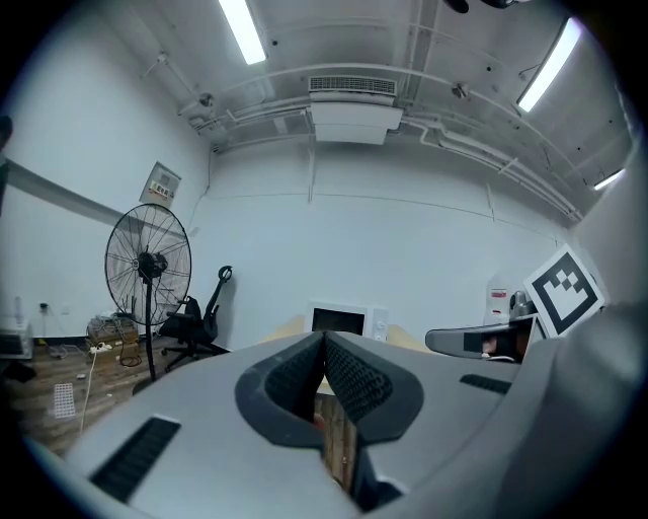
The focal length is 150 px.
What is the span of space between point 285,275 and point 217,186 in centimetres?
192.8

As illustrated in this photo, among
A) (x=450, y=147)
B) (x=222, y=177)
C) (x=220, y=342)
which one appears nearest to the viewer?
(x=450, y=147)

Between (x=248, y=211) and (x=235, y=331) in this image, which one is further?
(x=248, y=211)

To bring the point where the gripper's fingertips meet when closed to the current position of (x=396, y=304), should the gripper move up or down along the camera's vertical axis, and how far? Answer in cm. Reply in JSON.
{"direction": "down", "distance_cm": 46.2}

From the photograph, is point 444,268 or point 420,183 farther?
point 420,183

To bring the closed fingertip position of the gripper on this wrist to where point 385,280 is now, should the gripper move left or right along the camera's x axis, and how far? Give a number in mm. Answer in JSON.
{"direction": "right", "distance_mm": 659}

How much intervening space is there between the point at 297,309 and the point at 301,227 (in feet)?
3.163

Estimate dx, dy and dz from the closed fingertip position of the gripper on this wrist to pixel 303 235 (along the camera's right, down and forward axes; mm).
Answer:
(-263, -315, 1699)

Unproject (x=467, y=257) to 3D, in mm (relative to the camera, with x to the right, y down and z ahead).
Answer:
(1826, 5, 1559)

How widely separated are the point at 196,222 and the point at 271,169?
1.440 metres

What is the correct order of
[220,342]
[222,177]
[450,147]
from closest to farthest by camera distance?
[450,147]
[220,342]
[222,177]

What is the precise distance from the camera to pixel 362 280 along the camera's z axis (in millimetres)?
1647

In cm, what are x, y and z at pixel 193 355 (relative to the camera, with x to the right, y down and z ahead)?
(-141.1, 105.6, 119.5)

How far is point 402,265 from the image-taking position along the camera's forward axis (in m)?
1.630

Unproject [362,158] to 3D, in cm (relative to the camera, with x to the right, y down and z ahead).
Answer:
(53.8, -139.4, 191.8)

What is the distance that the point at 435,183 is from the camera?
5.782ft

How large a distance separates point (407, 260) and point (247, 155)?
2.872 metres

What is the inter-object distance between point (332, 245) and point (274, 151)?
1.806m

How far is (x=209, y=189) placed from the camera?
2099 mm

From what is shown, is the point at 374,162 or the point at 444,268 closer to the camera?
the point at 444,268

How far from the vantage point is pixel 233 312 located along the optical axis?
172.8 cm

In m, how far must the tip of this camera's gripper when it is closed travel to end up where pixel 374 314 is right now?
0.738

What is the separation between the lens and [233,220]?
76.61 inches

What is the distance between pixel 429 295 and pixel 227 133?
12.083 feet

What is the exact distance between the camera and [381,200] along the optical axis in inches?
70.65

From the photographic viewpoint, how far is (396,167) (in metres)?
1.850

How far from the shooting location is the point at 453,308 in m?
1.468
